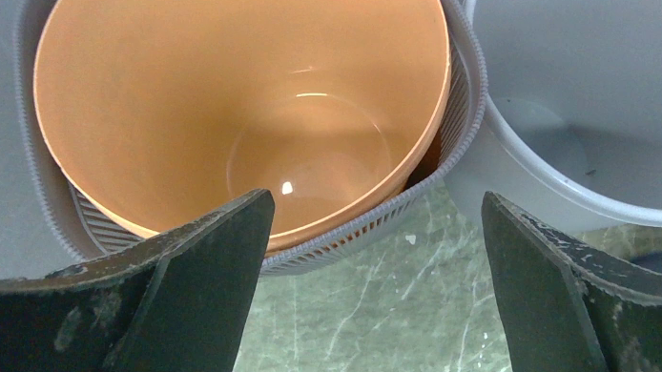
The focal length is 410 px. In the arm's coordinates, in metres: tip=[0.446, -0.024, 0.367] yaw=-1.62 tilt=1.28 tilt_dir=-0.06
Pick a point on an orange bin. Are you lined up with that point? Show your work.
Orange bin: at (247, 60)
Spot straight below the gripper: (377, 282)
Offset right in the picture ~ -0.135 m
Offset up in the picture ~ 0.198 m
Picture right, in the arm's axes = (cos(yaw), sin(yaw)) = (cos(-1.62), sin(-1.62)) = (-0.049, -0.999)
Picture up, in the arm's axes = (-sin(yaw), cos(yaw)) = (0.999, -0.049)
Move = offset right * picture right + offset up * picture up = -0.135 * (-0.049, -0.999) + 0.198 * (0.999, -0.049) = (0.204, 0.125) m
New position = tip + move = (0.446, -0.024) + (0.204, 0.125) = (0.650, 0.101) m
Distance to move = sqrt(0.204**2 + 0.125**2) = 0.239 m
Lined up (within 0.02 m)? 0.239 >= 0.02, so no
